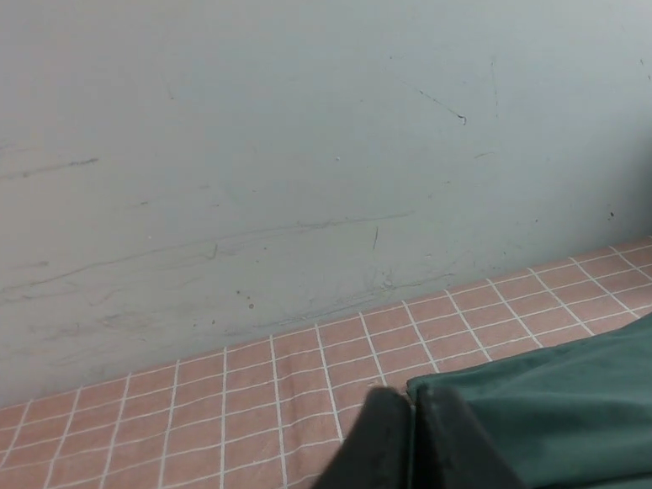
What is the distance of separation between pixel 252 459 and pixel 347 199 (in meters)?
0.274

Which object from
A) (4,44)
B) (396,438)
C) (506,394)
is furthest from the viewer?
(4,44)

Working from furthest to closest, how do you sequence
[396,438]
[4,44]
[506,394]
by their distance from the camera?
[4,44] > [506,394] > [396,438]

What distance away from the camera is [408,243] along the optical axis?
79.4 cm

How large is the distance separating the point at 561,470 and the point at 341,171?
38.5cm

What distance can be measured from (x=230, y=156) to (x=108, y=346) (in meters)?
0.235

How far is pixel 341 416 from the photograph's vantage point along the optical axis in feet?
2.124

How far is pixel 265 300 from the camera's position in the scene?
796 millimetres

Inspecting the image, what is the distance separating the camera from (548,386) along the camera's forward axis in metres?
0.541

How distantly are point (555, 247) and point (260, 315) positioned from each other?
0.330 m

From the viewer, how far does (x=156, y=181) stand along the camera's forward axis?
0.731 metres

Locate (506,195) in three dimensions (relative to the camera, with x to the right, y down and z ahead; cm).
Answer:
(19.1, -5.2, 79.0)

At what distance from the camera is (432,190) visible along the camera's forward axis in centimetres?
77.5

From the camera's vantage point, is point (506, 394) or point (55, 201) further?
point (55, 201)

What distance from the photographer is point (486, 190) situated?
0.784 meters

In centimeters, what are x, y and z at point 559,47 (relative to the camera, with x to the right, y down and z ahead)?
(23.1, -19.5, 73.6)

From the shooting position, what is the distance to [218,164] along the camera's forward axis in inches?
28.82

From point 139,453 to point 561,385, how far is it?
0.362m

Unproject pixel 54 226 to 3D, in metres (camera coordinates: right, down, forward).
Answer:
(-0.251, -0.016, 0.735)

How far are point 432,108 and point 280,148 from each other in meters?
0.154

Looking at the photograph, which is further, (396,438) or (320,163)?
(320,163)

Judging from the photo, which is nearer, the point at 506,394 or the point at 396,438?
the point at 396,438

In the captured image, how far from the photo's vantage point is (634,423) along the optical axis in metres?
0.475
